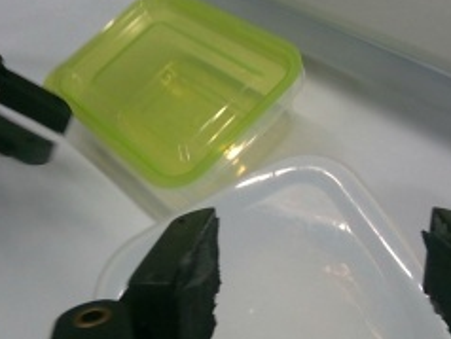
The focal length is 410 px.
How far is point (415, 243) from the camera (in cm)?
21.8
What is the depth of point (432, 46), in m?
0.253
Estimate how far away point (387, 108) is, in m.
0.259
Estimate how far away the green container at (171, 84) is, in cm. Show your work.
True size ≈ 11.1 cm
Opposite edges: (108, 148), (238, 18)
Apparent size = √((238 - 108)² + (148 - 18)²) = 184 px
Distance from the camera = focal length · true size / apparent size = 410 · 11.1 / 184 = 24.7 cm
